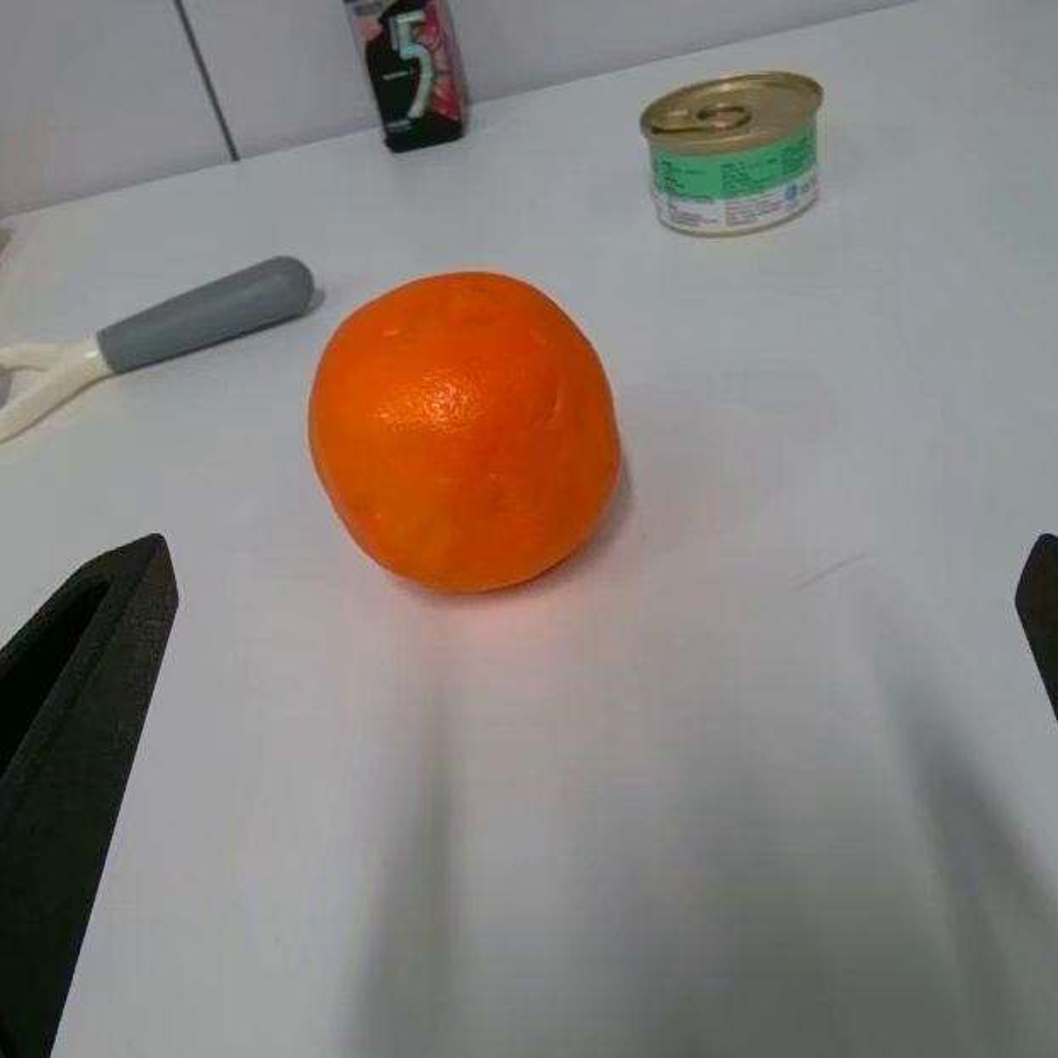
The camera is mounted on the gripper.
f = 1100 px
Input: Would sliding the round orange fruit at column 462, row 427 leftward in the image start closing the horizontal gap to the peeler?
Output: Yes.
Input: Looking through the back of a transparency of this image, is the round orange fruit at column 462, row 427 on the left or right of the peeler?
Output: Left.
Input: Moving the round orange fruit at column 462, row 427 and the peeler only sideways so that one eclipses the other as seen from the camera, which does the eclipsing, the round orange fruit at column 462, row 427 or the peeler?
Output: The round orange fruit.
